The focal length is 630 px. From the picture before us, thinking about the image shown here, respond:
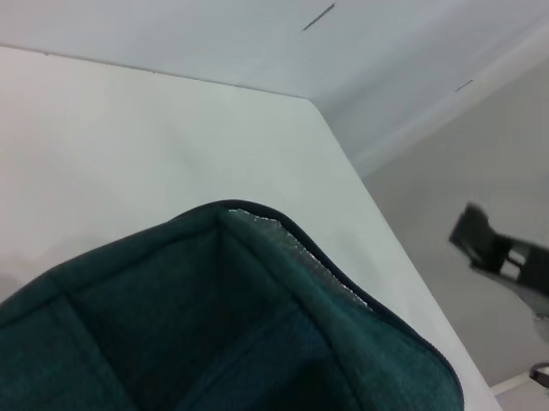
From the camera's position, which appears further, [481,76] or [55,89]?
[481,76]

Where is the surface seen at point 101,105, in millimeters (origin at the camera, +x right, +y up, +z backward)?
(-141, 82, -511)

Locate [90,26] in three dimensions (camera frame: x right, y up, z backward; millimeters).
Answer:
(-140, 137, -480)

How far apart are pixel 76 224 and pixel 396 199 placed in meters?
1.286

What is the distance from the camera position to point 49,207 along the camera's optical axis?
409mm

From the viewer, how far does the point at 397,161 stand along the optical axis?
5.243 feet

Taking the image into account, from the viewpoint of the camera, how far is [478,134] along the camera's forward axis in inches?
59.49

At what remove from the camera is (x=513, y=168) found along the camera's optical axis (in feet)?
4.943

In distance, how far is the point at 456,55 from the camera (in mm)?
1034

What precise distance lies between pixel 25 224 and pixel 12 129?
74 mm

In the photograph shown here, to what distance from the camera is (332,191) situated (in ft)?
2.657

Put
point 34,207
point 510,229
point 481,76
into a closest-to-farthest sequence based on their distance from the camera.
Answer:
1. point 34,207
2. point 481,76
3. point 510,229

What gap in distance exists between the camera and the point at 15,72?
45.0cm

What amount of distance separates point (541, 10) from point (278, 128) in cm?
54.2

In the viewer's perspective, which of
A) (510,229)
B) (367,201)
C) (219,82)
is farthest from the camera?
(510,229)

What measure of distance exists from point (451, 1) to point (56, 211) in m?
0.592

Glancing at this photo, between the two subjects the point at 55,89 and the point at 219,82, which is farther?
the point at 219,82

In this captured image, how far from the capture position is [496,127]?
4.897 ft

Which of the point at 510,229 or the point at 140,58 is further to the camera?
the point at 510,229

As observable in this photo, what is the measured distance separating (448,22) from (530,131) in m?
0.699

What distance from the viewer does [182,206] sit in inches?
20.83

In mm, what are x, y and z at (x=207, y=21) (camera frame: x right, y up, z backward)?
(-59, 162, -555)

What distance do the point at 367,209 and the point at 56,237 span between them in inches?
21.51
